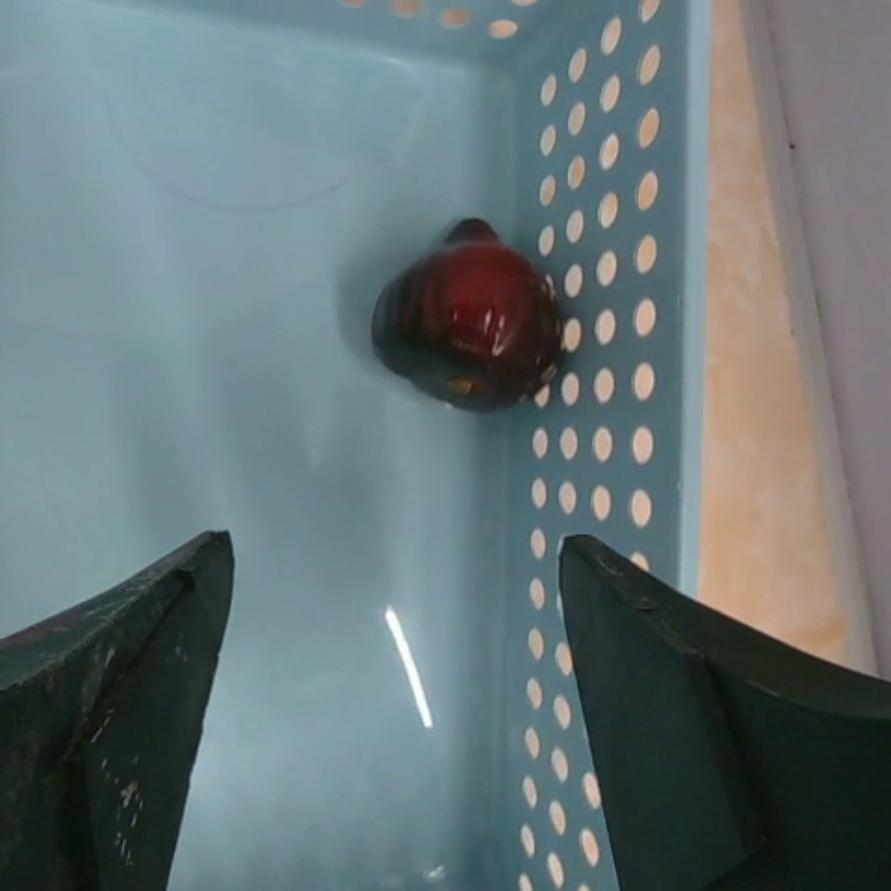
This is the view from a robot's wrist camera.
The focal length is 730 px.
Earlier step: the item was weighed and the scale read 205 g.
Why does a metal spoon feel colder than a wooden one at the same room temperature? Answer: Metal conducts heat away from your hand faster than wood does.
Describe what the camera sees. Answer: The camera looks down into a light blue plastic basket with rows of oval holes in its side. A shiny, dark red, rounded object lies near the perforated side, and two dark gripper fingers reach in from the bottom of the view. Outside the basket there is a tan surface and a greyish area.
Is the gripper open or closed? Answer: Open
What depth does the camera see the light blue basket seen at (99, 318) at? A rough figure will do. Answer: 20 cm
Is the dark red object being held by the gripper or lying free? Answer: It is lying free, with neither gripper finger touching it.
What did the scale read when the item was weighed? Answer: 205 g
State the lateral offset of the light blue basket seen at (99, 318) with respect to the gripper tips. A rough figure will do. Answer: left 8 cm
